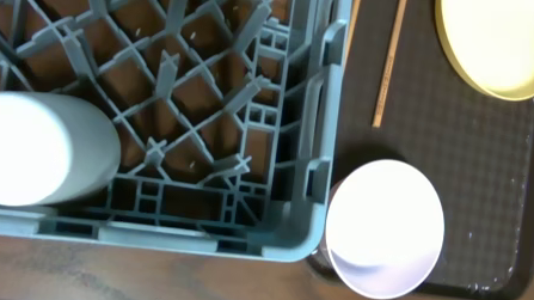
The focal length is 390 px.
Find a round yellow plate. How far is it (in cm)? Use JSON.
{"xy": [499, 17], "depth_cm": 43.6}
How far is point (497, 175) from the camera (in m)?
0.439
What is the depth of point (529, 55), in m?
0.450
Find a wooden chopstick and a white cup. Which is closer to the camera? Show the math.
Wooden chopstick: pixel (380, 111), depth ≈ 38.1 cm
White cup: pixel (32, 144), depth ≈ 19.2 cm
Depths: 19.2 < 38.1
Closer: white cup
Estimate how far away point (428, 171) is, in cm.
40.5
